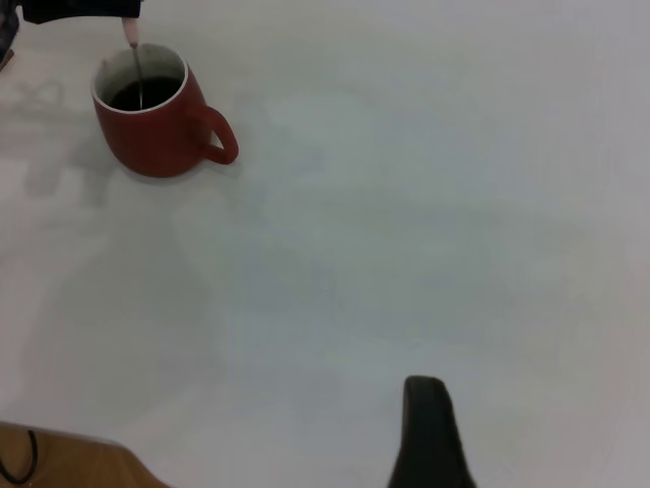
The red cup sits 20.3 inches from the camera.
The true width of the red cup is 3.8 inches.
